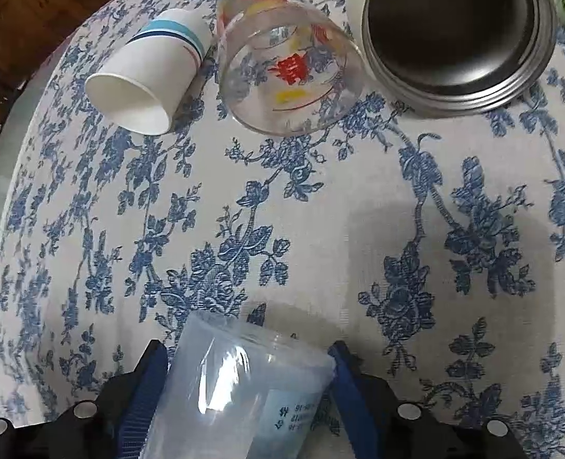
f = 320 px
<question>In terms of distance from the camera, does the spot at [253, 342] exceed the spot at [63, 107]? Write 1 for yes and 0 for no.</question>
<answer>0</answer>
<question>In terms of distance from the camera, does the spot at [29, 185] exceed the spot at [363, 4]? Write 1 for yes and 0 for no.</question>
<answer>1</answer>
<question>In terms of distance from the camera, does the spot at [46, 268] exceed the spot at [289, 66]? Write 1 for yes and 0 for no.</question>
<answer>1</answer>
<question>How far into the scene is the spot at [79, 356], counting from the camera? [inches]</question>
<answer>About 7.3 inches from the camera.</answer>
<question>need distance the spot at [289, 66] to the spot at [363, 4]
[inches]</question>
<answer>Best guess: 3.6 inches.</answer>
<question>If I drew a straight line from the spot at [29, 185] to the spot at [253, 342], how long would it be? [inches]</question>
<answer>It's about 16.2 inches.</answer>
